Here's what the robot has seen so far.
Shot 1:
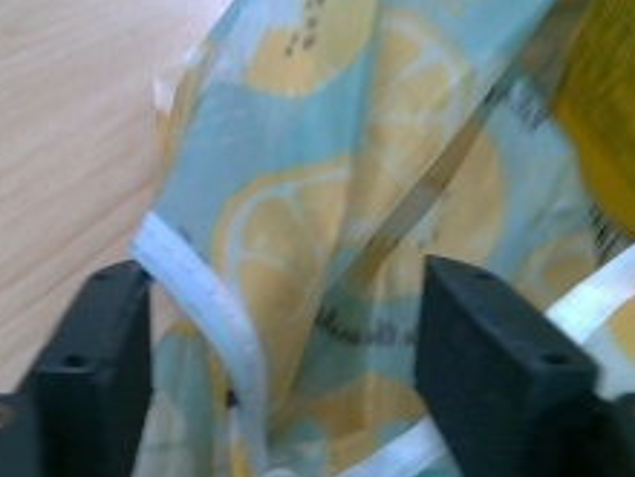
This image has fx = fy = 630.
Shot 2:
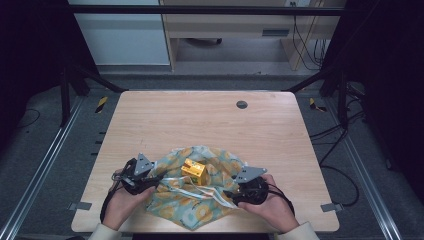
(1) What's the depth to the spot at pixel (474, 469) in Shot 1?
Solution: 8.6 centimetres
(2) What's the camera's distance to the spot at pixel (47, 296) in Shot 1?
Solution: 17.1 centimetres
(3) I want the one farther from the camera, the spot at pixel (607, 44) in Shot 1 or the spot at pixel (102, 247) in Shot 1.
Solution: the spot at pixel (102, 247) in Shot 1
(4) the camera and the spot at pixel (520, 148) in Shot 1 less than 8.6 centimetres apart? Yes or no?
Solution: no
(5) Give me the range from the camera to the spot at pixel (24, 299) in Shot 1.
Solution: 17.0 centimetres
